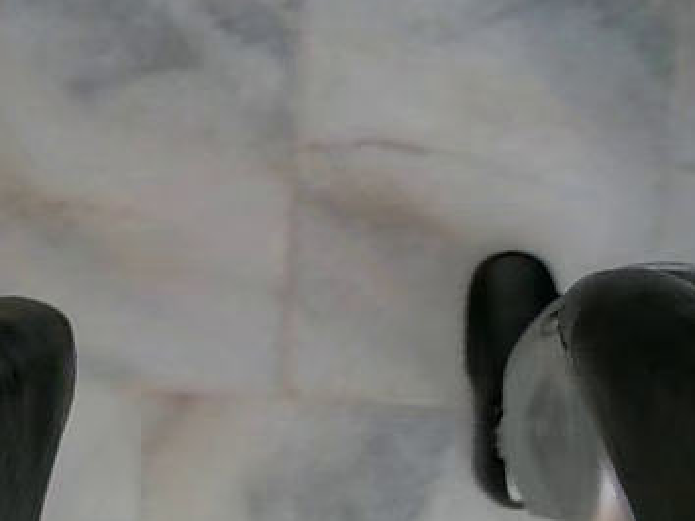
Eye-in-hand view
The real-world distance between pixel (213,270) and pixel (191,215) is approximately 47 mm.
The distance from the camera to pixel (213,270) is 627 mm.
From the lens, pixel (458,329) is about 620 mm away.
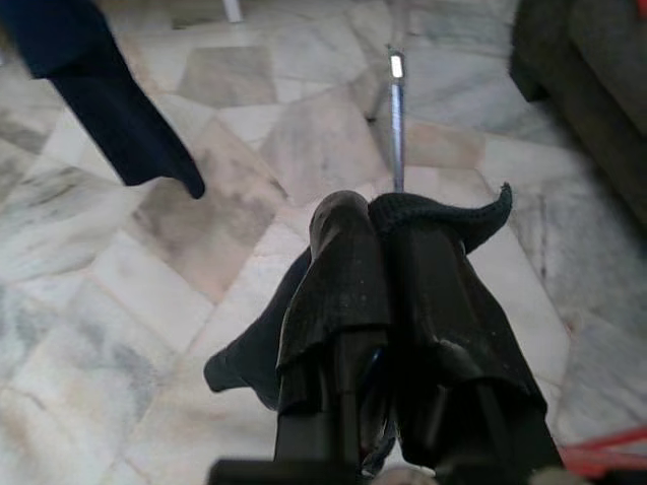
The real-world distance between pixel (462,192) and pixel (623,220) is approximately 325 mm.
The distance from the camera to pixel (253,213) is 909 mm.
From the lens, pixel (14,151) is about 1051 mm away.
